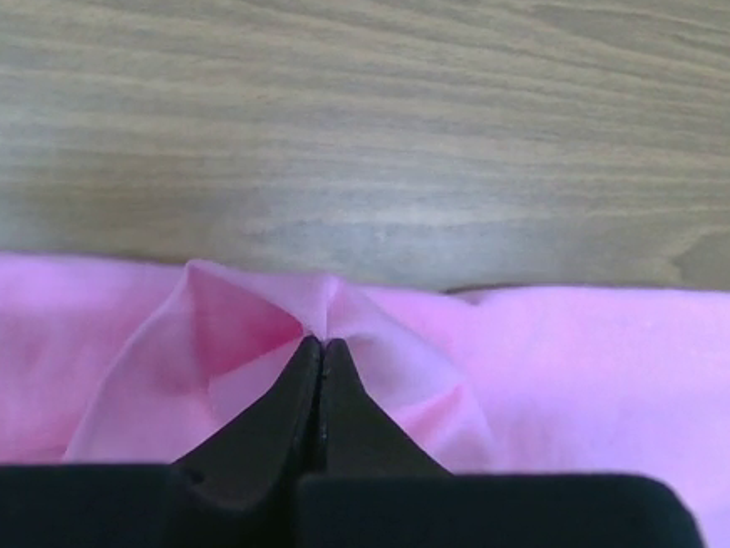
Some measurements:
Between point 298,160 and point 601,151, the one closer to the camera is point 298,160.
Point 610,56 appears at a camera distance of 26.9 centimetres.
Looking at point 417,82 and point 685,475, the one further back is point 685,475.
Seen from the camera, of point 270,160 and point 578,441 the further one is point 578,441.
